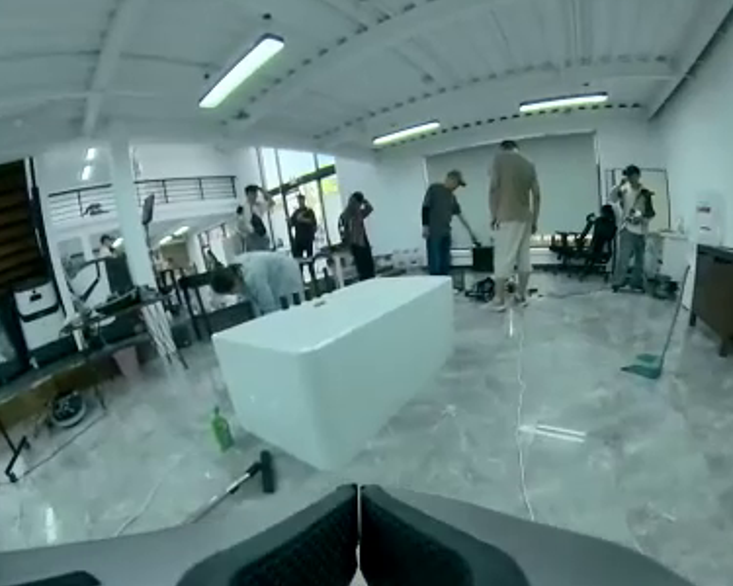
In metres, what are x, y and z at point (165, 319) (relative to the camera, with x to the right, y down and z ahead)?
(-2.393, 0.247, 3.093)

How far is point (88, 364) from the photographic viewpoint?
8.027 ft

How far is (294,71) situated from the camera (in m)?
2.92

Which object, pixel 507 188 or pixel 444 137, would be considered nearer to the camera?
pixel 507 188

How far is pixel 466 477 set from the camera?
3.258 ft

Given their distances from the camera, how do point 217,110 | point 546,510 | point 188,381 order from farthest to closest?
point 217,110 → point 188,381 → point 546,510

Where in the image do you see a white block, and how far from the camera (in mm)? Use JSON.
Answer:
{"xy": [329, 354], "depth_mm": 1078}

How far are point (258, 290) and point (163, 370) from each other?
167.6 centimetres

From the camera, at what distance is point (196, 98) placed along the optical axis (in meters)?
2.91

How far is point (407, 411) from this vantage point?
1513mm

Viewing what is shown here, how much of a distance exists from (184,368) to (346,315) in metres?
2.21

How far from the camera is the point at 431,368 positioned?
181.2cm

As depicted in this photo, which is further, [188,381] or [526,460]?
[188,381]

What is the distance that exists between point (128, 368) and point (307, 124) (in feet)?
14.11

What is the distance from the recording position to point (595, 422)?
1147mm

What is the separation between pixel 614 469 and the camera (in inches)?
33.45

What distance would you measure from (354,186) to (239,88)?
3.73 m

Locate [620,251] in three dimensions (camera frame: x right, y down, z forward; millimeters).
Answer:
(3601, -726, 3511)
